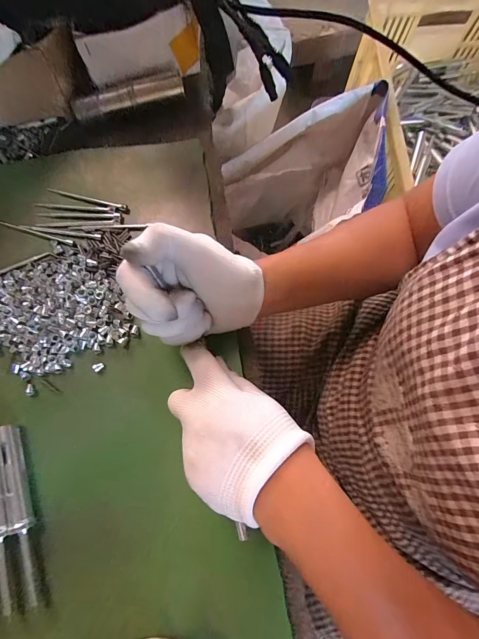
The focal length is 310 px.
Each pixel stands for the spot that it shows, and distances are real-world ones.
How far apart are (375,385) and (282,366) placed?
15.2 cm

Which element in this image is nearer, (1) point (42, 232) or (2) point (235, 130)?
(1) point (42, 232)

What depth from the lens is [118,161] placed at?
335 mm

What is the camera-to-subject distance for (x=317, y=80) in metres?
0.972

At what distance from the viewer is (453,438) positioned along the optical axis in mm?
177

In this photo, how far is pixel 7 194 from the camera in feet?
1.083

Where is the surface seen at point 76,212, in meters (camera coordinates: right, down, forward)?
(-0.170, -0.110, 0.322)

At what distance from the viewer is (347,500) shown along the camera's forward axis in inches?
7.58

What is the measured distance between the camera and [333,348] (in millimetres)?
400

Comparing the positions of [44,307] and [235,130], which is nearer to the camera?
[44,307]

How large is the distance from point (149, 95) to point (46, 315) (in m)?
0.259

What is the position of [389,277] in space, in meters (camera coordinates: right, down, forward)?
(0.147, -0.040, 0.306)

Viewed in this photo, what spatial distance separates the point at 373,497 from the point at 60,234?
431mm

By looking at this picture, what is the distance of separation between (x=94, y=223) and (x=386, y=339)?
11.86 inches

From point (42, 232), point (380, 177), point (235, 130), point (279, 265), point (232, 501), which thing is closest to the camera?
point (232, 501)

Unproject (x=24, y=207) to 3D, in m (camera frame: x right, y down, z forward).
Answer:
(-0.227, -0.117, 0.325)

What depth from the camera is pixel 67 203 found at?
324mm

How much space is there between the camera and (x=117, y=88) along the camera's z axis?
1.099ft

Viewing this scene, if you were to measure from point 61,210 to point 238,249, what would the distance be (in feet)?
1.124

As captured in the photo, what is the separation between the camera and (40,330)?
28.6cm

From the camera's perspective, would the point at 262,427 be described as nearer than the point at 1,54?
Yes

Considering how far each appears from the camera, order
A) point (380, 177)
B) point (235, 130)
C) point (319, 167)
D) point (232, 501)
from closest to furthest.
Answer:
point (232, 501) < point (380, 177) < point (235, 130) < point (319, 167)

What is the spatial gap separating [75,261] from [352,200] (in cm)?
44.7
